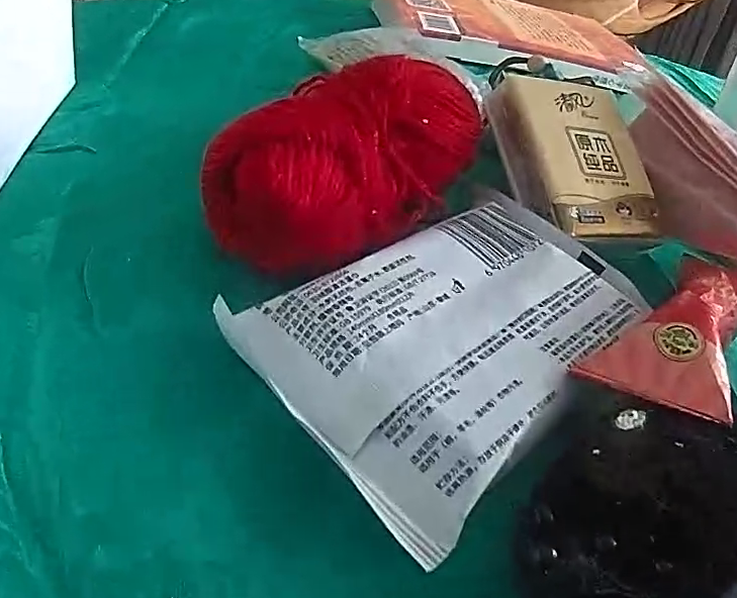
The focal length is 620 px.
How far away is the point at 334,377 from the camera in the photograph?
0.147 m

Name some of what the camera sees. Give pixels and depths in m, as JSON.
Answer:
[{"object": "white printed packet", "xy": [427, 355], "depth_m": 0.154}, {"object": "red yarn ball", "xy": [341, 158], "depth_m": 0.176}, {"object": "orange book", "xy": [497, 21], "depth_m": 0.436}, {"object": "tissue pack", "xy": [583, 158], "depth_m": 0.226}, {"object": "green cloth", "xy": [214, 578], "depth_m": 0.118}, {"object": "red packet", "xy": [679, 344], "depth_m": 0.149}]

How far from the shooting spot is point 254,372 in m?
0.164

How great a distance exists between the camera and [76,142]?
0.263m

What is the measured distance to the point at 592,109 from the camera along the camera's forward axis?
0.784ft

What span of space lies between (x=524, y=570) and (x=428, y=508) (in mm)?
25

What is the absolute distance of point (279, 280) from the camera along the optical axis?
19.4 cm

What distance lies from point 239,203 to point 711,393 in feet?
0.440

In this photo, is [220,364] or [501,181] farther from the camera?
[501,181]

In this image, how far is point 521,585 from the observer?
121 millimetres

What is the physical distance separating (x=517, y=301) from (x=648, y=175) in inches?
4.58

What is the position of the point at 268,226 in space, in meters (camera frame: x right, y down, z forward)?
(-0.027, -0.021, 0.171)

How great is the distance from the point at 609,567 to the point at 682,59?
9.317ft

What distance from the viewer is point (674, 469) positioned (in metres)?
0.124

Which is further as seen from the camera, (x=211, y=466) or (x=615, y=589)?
(x=211, y=466)

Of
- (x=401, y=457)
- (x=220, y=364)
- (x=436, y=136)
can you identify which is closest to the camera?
(x=401, y=457)

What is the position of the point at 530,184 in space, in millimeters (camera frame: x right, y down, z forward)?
(59, -45, 227)

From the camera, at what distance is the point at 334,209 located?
17.3 cm
